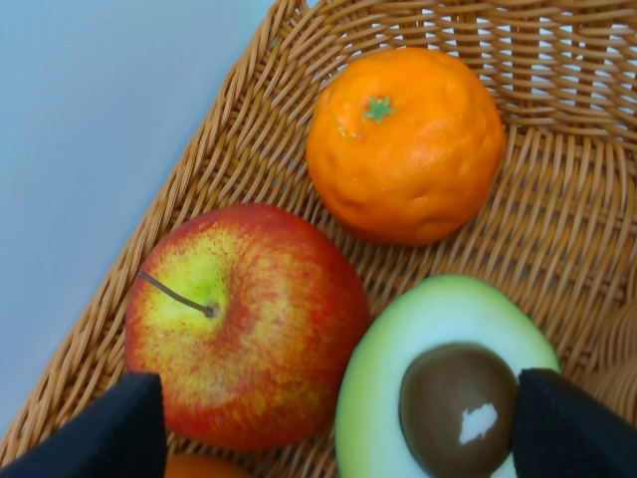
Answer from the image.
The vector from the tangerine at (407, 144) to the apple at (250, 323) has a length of 7 centimetres.
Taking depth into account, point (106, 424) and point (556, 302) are 15 centimetres apart.
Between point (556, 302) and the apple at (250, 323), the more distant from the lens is point (556, 302).
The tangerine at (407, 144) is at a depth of 18 centimetres.
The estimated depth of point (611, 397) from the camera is 16 centimetres.
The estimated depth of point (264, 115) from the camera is 24 centimetres.
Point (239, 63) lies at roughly 24 centimetres from the camera.
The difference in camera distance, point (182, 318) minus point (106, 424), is 9 centimetres.
